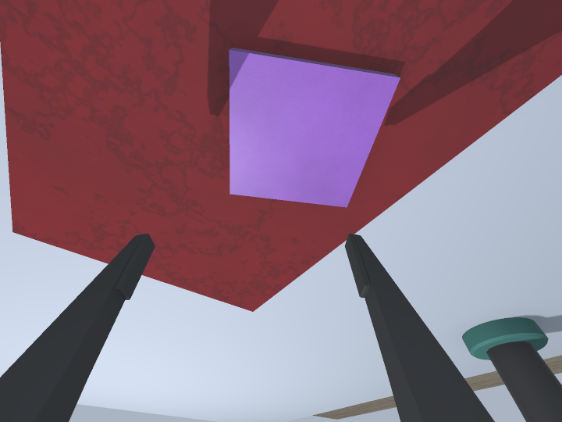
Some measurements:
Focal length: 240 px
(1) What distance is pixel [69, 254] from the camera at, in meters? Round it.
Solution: 0.23 meters
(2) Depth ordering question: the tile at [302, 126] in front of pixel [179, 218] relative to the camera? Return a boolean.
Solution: True
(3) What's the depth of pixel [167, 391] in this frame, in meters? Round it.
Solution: 0.57 meters
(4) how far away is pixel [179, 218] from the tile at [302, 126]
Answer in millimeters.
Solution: 127 millimeters
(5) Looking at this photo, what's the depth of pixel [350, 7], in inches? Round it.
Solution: 4 inches
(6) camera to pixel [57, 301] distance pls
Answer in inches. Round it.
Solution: 12 inches
